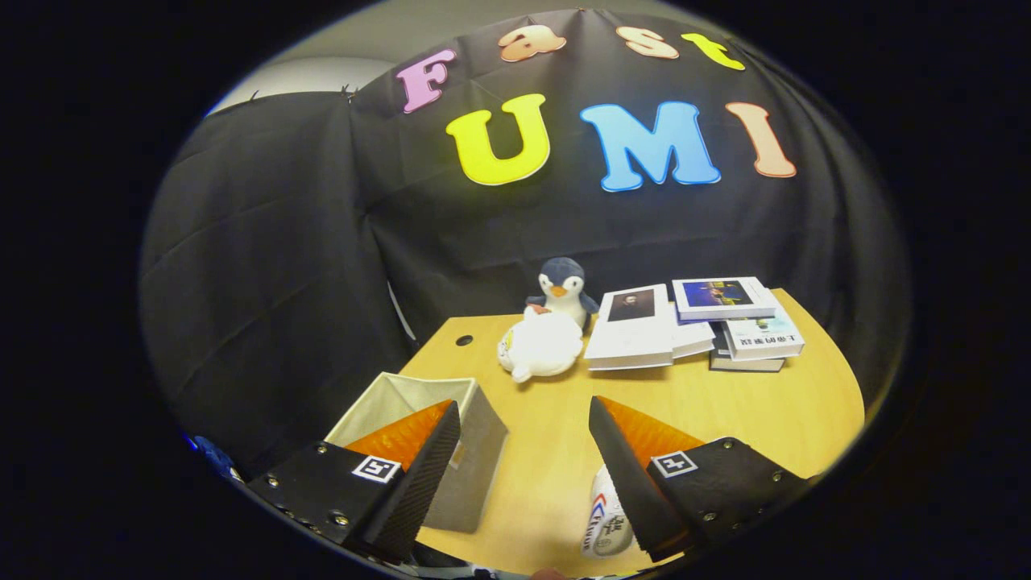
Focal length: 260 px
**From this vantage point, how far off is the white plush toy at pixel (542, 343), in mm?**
511 mm

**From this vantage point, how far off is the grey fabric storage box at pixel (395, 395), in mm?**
394 mm

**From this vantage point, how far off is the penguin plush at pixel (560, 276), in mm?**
574 mm

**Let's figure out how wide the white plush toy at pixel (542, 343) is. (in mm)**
182 mm

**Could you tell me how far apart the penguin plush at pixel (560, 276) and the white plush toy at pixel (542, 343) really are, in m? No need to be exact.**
0.17 m

